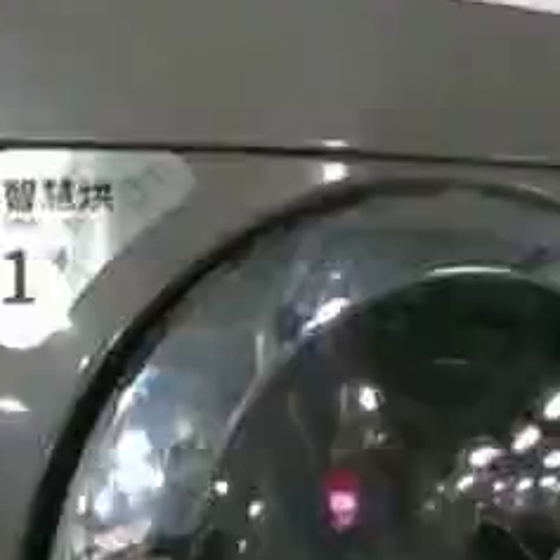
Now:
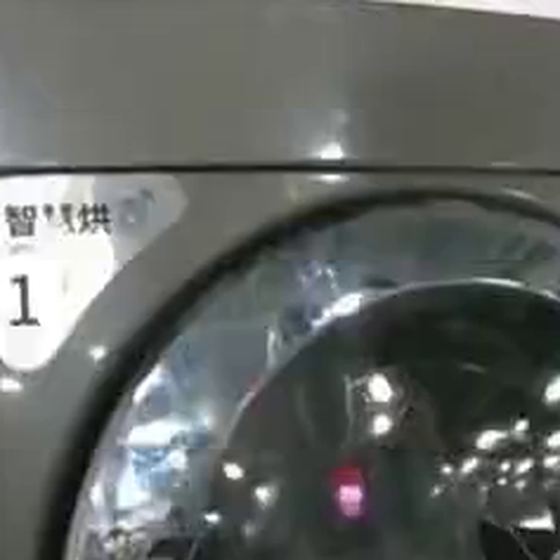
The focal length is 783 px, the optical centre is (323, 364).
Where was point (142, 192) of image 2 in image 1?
[148, 171]
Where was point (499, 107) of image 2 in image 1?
[515, 101]
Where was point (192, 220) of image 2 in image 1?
[198, 201]
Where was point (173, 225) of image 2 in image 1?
[178, 206]
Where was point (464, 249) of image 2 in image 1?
[478, 242]
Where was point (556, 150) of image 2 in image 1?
out of view
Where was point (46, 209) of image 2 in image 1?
[46, 184]
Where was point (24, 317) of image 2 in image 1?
[19, 295]
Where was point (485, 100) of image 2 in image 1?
[501, 93]
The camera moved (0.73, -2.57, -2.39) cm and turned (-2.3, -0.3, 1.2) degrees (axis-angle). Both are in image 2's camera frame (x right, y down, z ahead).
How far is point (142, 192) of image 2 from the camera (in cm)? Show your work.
Match in image 1: (148, 171)
Lens distortion: small
With the camera's turn undone = (148, 171) rotated by (2.3, 0.3, -1.2) degrees = (146, 141)
Parallax in y = 141 - 192 = -51 px
Pixels from centre = 141 - 364 = -223 px
Depth = (focal length * move down - pixels from centre * move ahead) / parallax = (783 * (-2.57) - (-223) * (-2.39)) / (-51) = (-2012.31 - 532.97) / (-51) = -2545.28 / (-51) = 49.9 cm
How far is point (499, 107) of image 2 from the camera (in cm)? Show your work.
Match in image 1: (515, 101)
Lens distortion: small
With the camera's turn undone = (515, 101) rotated by (2.3, 0.3, -1.2) degrees = (516, 61)
Parallax in y = 61 - 107 = -46 px
Pixels from centre = 61 - 364 = -303 px
Depth = (focal length * move down - pixels from centre * move ahead) / parallax = (783 * (-2.57) - (-303) * (-2.39)) / (-46) = (-2012.31 - 724.17) / (-46) = -2736.48 / (-46) = 59.5 cm
